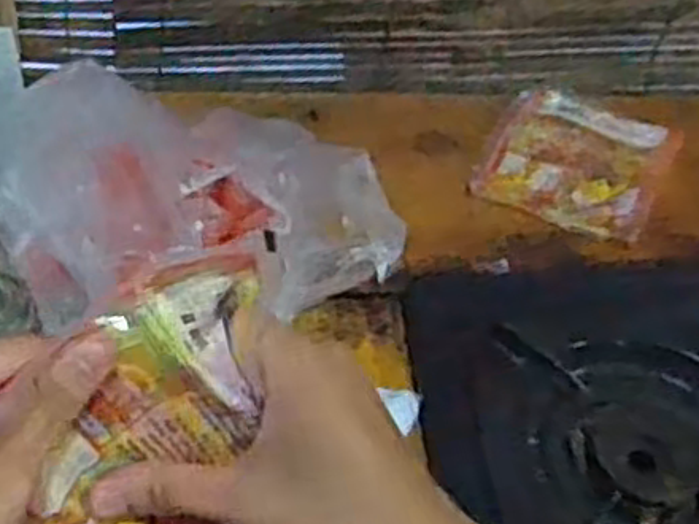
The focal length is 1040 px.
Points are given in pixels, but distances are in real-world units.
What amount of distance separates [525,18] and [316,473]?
2.159 feet

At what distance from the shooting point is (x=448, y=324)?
2.364 feet

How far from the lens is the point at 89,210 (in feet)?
2.17

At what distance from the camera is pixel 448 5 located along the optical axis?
89.9 centimetres

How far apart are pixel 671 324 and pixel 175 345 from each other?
49.8 cm

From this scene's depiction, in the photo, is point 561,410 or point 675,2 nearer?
point 561,410

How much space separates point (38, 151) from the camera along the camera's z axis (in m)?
0.69

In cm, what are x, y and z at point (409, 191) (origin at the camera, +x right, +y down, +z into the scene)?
(4.7, -5.7, 85.0)

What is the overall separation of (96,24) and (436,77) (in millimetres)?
302

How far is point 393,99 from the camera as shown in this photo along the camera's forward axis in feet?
3.02

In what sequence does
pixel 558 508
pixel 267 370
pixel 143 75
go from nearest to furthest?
pixel 267 370
pixel 558 508
pixel 143 75

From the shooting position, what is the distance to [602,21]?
3.109 feet

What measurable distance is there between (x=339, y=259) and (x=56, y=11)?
15.48 inches

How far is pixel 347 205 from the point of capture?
0.62m

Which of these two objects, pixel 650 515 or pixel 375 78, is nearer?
pixel 650 515

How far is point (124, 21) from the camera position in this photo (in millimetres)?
871

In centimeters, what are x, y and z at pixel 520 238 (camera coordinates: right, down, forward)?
(13.0, -1.7, 81.8)

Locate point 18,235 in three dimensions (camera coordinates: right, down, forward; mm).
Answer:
(-220, -18, 672)

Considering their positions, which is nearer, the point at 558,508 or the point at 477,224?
the point at 558,508

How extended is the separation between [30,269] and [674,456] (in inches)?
17.29

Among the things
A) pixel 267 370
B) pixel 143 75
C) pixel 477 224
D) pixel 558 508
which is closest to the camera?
pixel 267 370

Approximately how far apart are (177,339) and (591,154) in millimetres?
607

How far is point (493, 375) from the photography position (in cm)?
70.0
